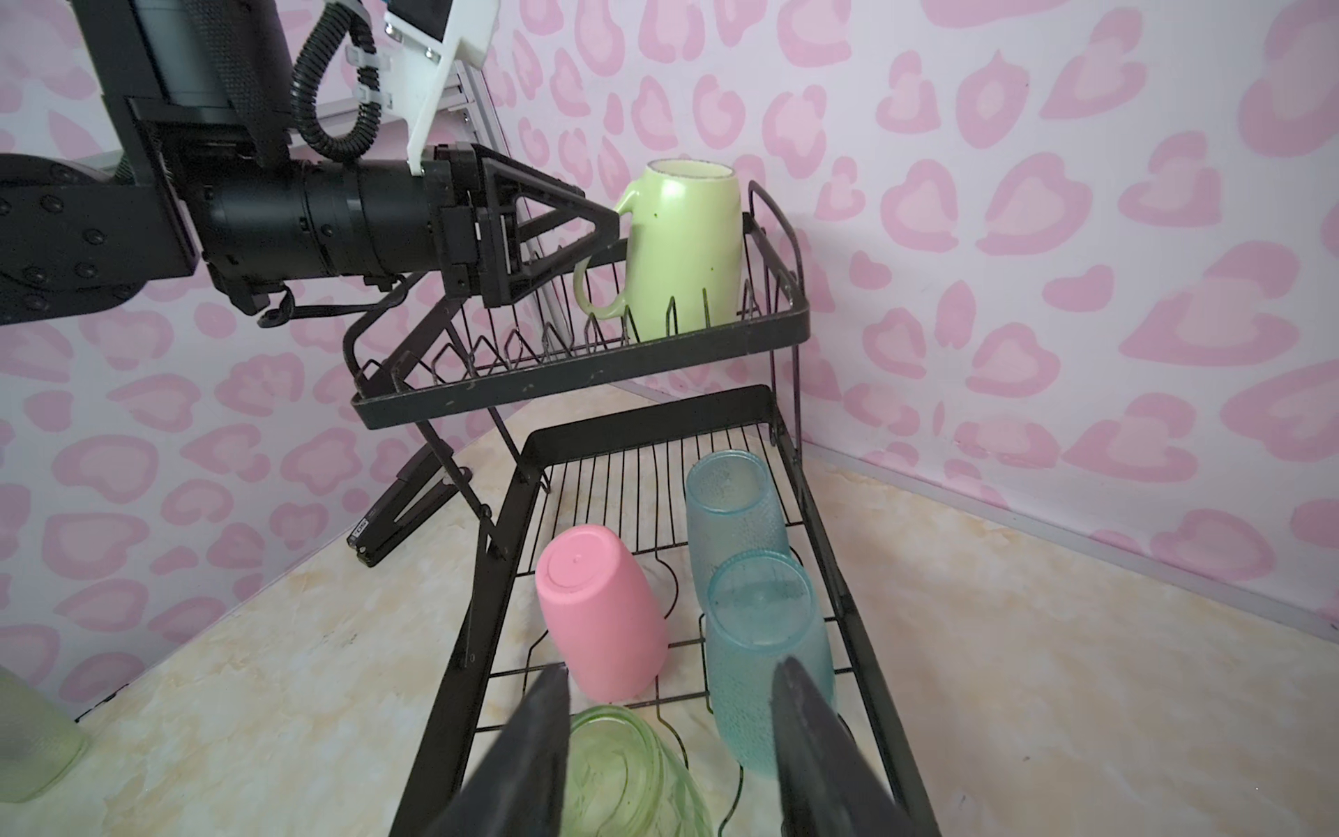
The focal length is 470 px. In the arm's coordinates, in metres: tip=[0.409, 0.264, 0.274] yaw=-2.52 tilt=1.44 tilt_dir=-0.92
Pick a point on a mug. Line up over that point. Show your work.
Mug: pixel (685, 239)
Going straight down, the gripper lands: below the image
Offset right in the image ≈ 0.020 m
Offset up in the image ≈ 0.243 m
Image right, in the arm's axes = (cos(yaw), sin(yaw)) = (cos(-2.52), sin(-2.52)) = (-0.813, -0.582)
Image up, in the arm's axes = (-sin(yaw), cos(yaw)) = (0.582, -0.813)
Move = offset right · image right + offset up · image up = 0.020 · (-0.813, -0.582) + 0.243 · (0.582, -0.813) = (0.125, -0.209) m
Goal = tip + move = (0.409, 0.264) + (0.125, -0.209) = (0.534, 0.055) m
Distance to move = √(0.125² + (-0.209)²) = 0.244 m
Already lined up (within 0.02 m)? 0.244 ≥ 0.02, so no
